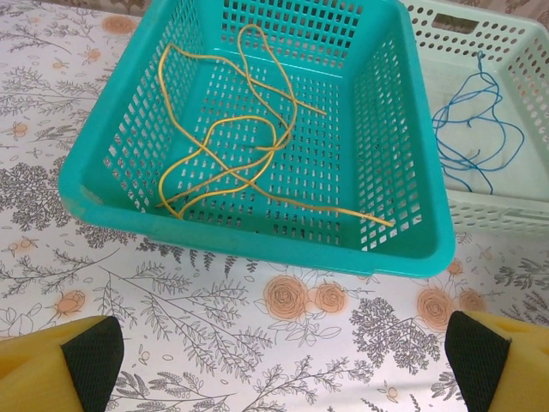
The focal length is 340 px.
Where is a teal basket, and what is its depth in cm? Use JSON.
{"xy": [364, 156], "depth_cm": 36.0}
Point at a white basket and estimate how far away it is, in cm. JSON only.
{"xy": [452, 32], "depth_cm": 47.5}
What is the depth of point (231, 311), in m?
0.28
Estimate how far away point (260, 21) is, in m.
0.42
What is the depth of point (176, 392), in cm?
24.6
